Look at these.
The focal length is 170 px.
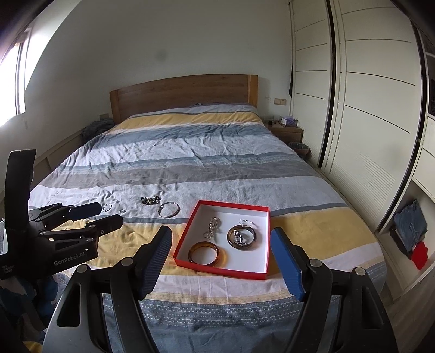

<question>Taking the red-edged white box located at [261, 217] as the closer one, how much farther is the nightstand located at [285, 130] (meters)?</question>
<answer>1.26</answer>
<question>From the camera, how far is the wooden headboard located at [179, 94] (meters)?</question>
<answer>1.72</answer>
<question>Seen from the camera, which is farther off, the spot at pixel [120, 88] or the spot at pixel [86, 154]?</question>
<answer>spot at pixel [120, 88]</answer>
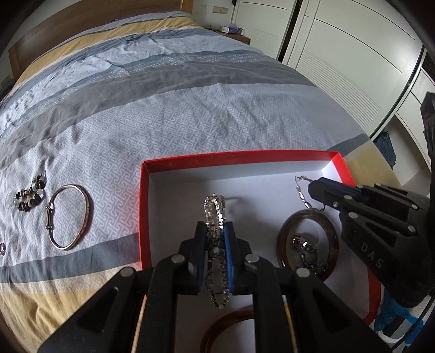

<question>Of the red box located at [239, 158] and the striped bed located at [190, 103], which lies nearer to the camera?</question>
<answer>red box</answer>
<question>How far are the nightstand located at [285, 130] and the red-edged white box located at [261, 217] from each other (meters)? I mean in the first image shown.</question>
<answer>1.57</answer>
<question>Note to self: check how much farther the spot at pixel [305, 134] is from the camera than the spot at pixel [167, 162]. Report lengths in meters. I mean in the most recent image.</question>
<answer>0.09</answer>
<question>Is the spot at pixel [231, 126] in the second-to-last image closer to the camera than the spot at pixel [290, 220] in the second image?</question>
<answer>no</answer>
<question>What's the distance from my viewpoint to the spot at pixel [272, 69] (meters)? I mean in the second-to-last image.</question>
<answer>1.65</answer>
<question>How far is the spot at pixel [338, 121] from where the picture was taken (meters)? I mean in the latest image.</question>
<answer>0.27</answer>
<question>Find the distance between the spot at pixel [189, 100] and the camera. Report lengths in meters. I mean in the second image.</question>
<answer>0.21</answer>
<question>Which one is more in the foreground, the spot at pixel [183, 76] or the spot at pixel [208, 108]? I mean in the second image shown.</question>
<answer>spot at pixel [208, 108]</answer>
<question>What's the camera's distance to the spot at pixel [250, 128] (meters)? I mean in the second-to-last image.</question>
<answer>1.31</answer>
